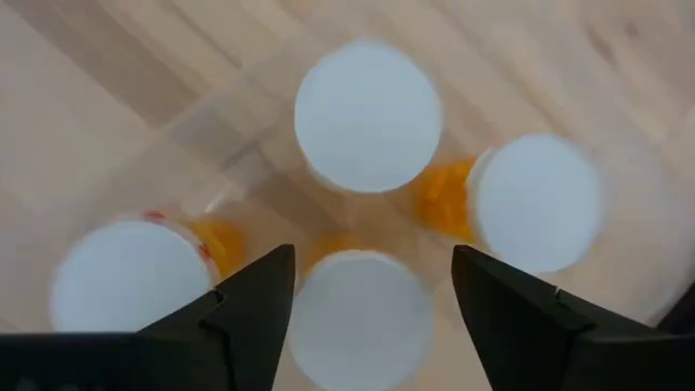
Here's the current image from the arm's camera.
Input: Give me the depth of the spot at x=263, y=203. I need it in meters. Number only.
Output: 0.174
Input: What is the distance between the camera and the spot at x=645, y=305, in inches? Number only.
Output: 7.9
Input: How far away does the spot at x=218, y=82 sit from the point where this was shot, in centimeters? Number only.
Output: 17.0
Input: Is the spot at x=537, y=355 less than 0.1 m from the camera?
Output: yes
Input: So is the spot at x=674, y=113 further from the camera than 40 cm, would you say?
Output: no
